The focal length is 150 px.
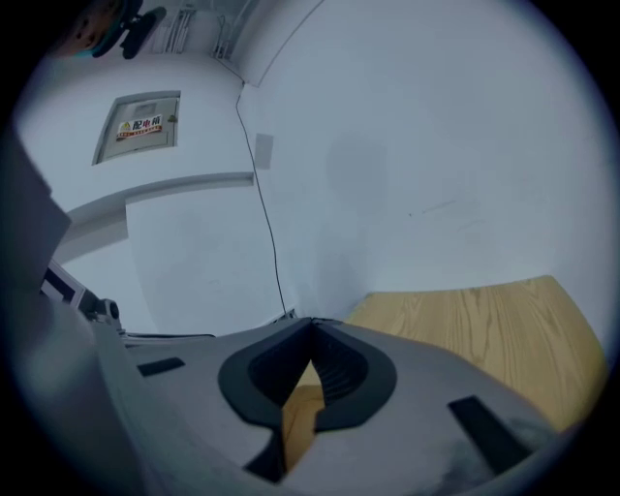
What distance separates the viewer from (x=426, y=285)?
0.372 metres

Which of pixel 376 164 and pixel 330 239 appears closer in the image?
pixel 376 164

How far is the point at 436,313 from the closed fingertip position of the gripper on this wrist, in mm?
379

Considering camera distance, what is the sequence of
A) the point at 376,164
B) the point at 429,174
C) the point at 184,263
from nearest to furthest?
1. the point at 429,174
2. the point at 376,164
3. the point at 184,263

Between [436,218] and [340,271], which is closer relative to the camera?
[436,218]

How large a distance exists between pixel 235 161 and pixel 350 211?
0.641m

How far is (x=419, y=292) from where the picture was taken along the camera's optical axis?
0.389 m

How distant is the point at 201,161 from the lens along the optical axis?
54.4 centimetres

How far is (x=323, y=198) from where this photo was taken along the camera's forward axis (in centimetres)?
57.2

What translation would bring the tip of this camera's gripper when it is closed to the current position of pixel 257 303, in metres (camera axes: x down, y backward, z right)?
(0.235, -0.578, -0.262)

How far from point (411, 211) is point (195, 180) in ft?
2.899

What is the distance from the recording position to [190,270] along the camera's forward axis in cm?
52.4

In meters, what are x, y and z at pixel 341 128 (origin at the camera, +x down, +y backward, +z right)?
(-0.409, -0.417, 0.107)

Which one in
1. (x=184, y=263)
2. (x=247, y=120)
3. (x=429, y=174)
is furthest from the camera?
(x=247, y=120)

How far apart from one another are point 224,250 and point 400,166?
760 millimetres

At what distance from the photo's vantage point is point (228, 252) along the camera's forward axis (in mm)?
641

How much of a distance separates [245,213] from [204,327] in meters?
0.587

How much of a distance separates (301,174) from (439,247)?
1.922 feet

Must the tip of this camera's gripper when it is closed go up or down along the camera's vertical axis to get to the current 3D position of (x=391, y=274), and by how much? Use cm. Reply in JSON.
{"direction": "down", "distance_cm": 4.2}

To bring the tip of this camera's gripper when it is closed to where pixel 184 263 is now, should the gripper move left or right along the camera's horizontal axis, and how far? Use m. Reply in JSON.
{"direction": "left", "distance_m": 0.536}

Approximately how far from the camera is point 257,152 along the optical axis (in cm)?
68.2

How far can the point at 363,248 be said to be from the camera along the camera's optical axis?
0.506 meters

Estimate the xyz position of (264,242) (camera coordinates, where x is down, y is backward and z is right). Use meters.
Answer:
(-0.022, -0.763, -0.244)

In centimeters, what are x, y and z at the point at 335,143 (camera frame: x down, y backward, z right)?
(-36.8, -45.5, 9.0)

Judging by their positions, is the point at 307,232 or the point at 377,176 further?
the point at 307,232

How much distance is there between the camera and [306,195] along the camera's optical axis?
631mm

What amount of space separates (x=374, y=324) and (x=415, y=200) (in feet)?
1.176
